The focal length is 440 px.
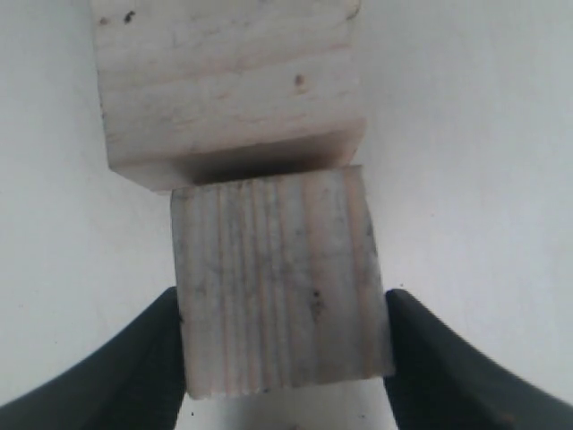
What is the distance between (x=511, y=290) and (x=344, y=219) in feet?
0.28

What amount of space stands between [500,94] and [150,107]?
0.400ft

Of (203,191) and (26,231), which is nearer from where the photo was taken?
(203,191)

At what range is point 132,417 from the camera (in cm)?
6.3

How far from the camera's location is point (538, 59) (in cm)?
15.9

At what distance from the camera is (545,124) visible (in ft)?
0.51

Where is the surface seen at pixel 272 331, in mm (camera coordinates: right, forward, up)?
(-3, 89, -27)

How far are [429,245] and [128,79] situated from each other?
10.7cm

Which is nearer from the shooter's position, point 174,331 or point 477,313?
point 174,331

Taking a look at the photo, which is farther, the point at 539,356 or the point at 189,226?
the point at 539,356

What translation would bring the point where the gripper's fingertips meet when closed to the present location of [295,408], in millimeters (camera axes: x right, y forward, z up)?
(2, 24, -35)

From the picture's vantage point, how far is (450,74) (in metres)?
0.16

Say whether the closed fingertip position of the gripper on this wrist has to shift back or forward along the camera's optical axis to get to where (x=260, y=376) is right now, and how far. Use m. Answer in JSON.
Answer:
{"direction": "back", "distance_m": 0.033}

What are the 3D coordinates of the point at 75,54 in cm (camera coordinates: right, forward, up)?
(-8.0, 17.0, 5.4)

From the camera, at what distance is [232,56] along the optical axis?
99mm

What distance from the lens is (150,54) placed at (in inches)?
3.97

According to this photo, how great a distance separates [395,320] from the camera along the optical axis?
0.10 metres

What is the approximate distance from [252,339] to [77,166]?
109mm

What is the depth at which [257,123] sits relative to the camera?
0.317ft

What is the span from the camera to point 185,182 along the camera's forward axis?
0.12 m

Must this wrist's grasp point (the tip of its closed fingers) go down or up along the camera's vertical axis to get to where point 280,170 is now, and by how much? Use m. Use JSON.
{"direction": "up", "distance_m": 0.041}

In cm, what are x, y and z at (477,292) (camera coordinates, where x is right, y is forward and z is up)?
(6.4, 14.7, -3.2)

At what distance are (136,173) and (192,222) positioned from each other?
0.073 ft

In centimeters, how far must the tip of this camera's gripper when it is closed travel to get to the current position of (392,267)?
4.7

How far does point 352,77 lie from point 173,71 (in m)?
0.04
